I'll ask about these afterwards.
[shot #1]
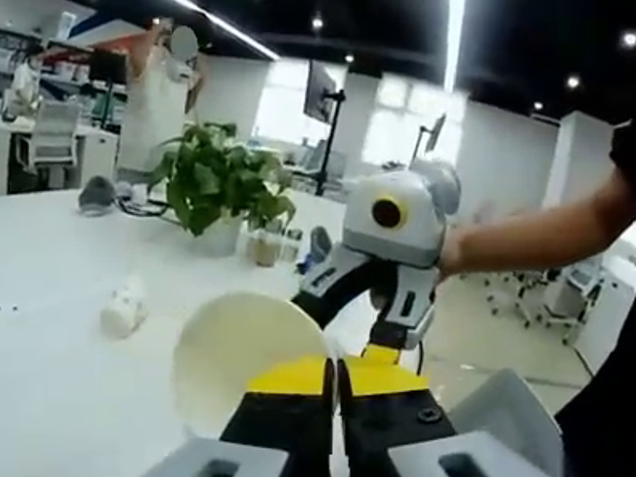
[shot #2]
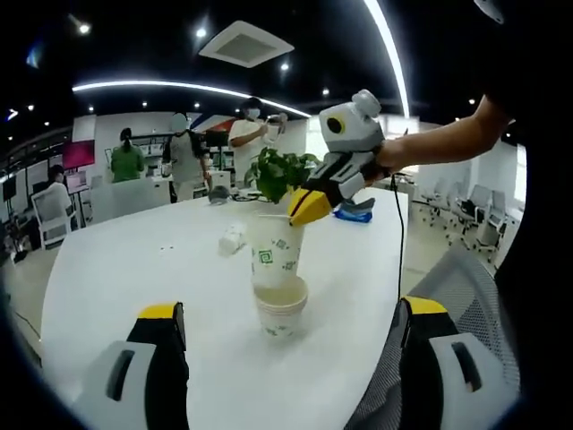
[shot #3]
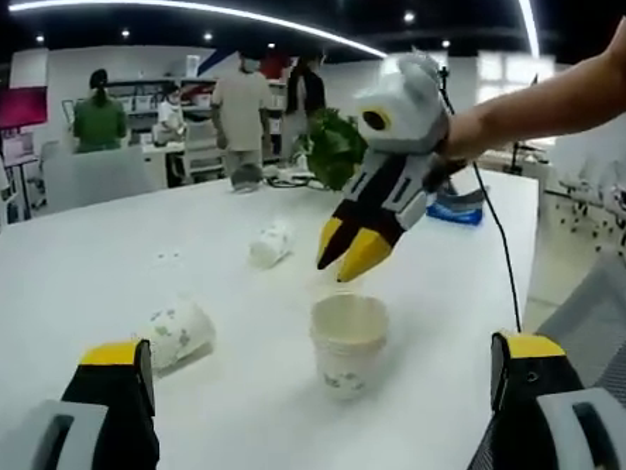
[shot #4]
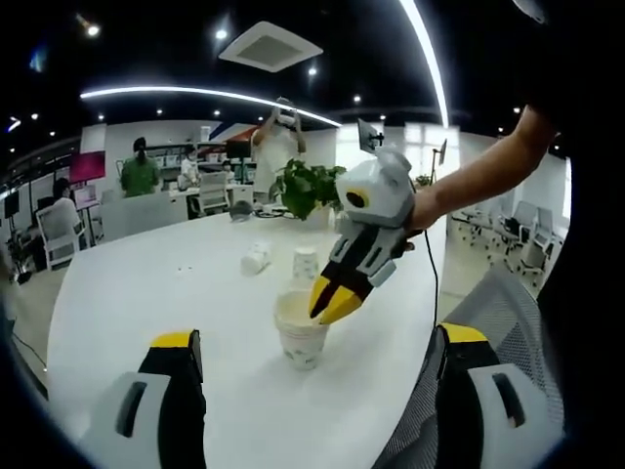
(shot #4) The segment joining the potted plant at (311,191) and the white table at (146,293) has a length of 67 centimetres.
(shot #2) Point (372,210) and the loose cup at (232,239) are 81 centimetres apart.
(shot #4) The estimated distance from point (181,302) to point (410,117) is 605 centimetres.
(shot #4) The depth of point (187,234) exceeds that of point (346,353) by 50 centimetres.
